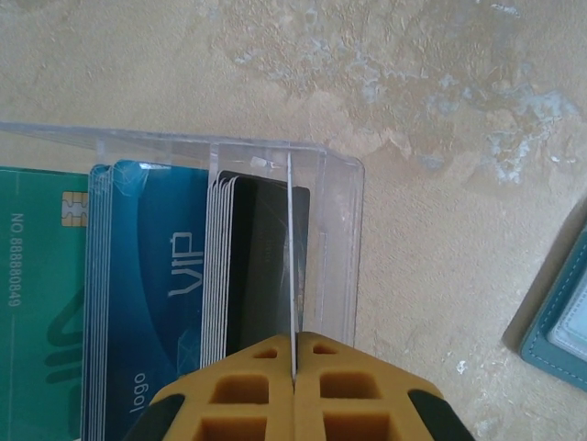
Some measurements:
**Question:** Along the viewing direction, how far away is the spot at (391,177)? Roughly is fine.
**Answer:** 15cm.

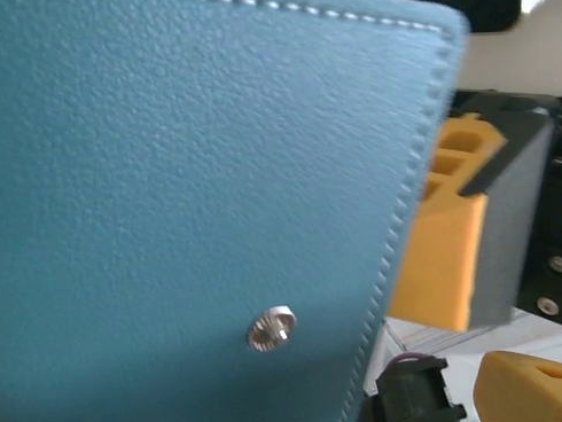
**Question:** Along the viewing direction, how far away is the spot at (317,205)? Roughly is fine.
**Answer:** 7cm.

